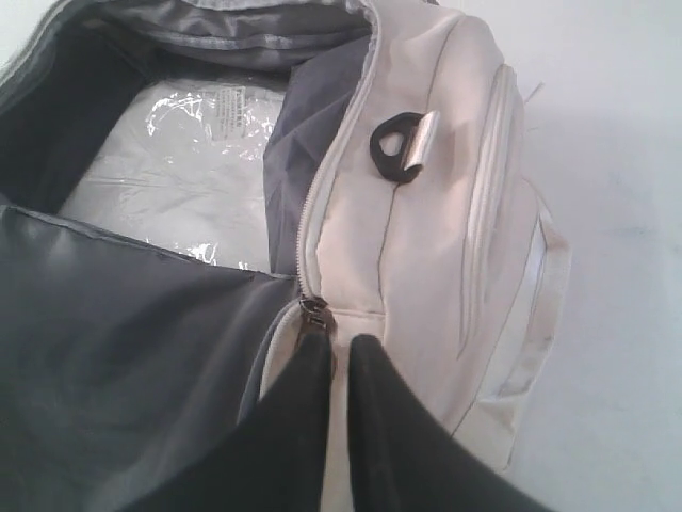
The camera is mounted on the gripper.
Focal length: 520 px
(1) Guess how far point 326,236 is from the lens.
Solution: It's roughly 24.7 cm from the lens.
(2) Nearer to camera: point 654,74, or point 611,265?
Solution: point 611,265
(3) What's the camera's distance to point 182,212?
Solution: Somewhere near 42.3 cm.
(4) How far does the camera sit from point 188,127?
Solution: Its depth is about 46.1 cm.
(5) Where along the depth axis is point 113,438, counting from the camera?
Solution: Its depth is about 32.5 cm.
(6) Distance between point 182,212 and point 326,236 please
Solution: approx 21.4 cm
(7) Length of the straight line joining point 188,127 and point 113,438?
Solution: Close to 25.8 cm.
